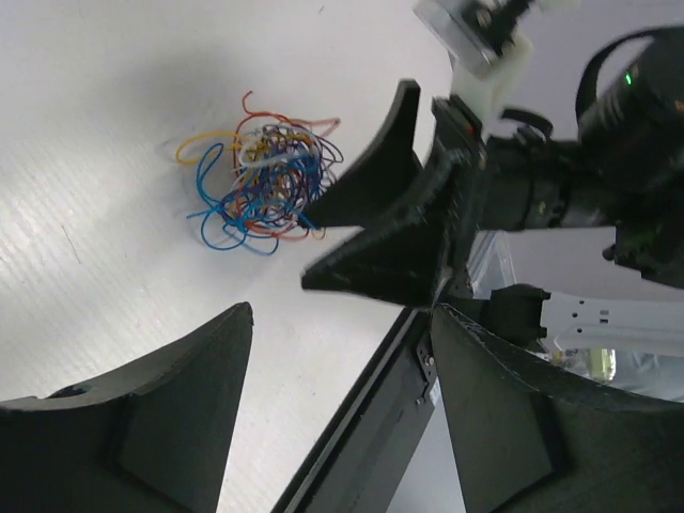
(1) In this picture, how far from the camera is the surface at (358, 193)?
Solution: 29.3 centimeters.
(2) How far does the surface at (521, 336) lie from the point of view of this shot?
Solution: 51.4 centimeters.
(3) Give me the depth of the surface at (366, 220).
Solution: 30.7 centimeters.
(4) Need depth of the surface at (537, 148) from the camera.
Solution: 23.7 centimeters.
(5) Compared with the surface at (556, 386), is the surface at (362, 215) farther from the camera? Reply YES or NO.
Solution: YES.
(6) what is distance of the surface at (73, 135) to the camera
Solution: 24.1 centimeters.
(7) What's the as-the-crow-flies distance from the surface at (537, 148) to the surface at (362, 215)?
Solution: 12.1 centimeters.
